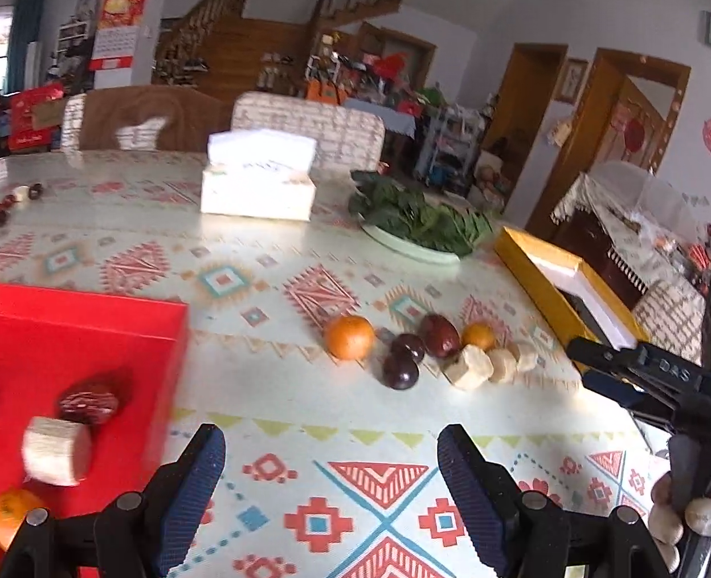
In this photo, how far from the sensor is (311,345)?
26.8 cm

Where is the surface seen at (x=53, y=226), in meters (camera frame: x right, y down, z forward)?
(-0.363, -0.093, 0.306)

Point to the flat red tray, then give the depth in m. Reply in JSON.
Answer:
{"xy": [65, 316], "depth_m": 0.197}

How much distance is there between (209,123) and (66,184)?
46.9cm

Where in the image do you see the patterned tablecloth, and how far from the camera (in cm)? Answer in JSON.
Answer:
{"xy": [379, 481], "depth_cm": 18.6}

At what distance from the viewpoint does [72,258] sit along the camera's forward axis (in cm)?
27.0

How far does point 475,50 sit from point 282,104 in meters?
4.53

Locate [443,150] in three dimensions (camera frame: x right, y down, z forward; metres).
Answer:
(1.017, -1.614, 3.738)

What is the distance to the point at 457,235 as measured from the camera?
44.7cm

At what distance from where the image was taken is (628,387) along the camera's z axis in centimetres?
21.7

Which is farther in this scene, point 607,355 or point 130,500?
point 607,355

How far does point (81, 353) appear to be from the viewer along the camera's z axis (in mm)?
188

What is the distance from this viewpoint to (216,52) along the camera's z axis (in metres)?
3.04

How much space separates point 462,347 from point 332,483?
179 millimetres

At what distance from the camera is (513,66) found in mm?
3030

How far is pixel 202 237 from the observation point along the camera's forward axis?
1.169ft

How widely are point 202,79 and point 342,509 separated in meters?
3.96

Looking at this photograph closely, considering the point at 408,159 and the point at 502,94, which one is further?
the point at 408,159

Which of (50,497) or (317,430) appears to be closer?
(50,497)
